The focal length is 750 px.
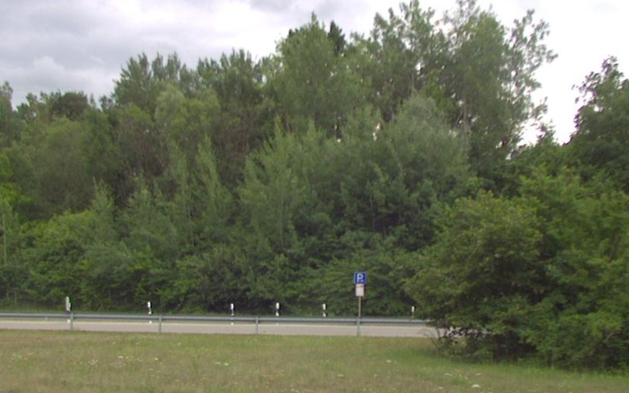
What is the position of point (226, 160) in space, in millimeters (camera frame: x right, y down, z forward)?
(-6858, -2712, 58142)

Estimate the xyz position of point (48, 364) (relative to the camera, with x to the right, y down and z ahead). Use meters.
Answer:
(-6.94, 4.21, 18.70)

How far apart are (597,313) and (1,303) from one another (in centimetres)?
4822

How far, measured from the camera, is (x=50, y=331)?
32903 millimetres

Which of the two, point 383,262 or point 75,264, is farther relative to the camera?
point 75,264

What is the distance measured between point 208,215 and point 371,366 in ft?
124

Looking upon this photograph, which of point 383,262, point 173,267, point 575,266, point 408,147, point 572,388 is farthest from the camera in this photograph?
point 173,267

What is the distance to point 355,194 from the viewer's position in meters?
47.2

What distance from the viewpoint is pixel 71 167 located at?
65.5 m

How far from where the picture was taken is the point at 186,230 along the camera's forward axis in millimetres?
49776

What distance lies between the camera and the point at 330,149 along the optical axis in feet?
150

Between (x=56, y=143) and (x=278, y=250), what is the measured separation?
2755 cm

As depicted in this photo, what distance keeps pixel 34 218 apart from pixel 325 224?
3412 centimetres

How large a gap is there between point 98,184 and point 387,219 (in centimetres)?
3045

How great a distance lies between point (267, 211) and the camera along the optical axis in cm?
4544

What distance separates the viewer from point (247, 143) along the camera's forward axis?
6537 cm

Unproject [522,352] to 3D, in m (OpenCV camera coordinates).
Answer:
(5.27, 3.87, 19.50)

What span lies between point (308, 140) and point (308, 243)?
608 cm

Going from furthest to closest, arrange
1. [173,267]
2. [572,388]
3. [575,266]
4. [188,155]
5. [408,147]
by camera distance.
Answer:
[188,155], [173,267], [408,147], [575,266], [572,388]

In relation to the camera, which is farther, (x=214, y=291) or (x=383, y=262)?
(x=214, y=291)

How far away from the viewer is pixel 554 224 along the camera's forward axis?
65.1ft

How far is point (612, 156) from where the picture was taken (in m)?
42.1

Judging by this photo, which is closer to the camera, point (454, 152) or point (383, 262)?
point (383, 262)
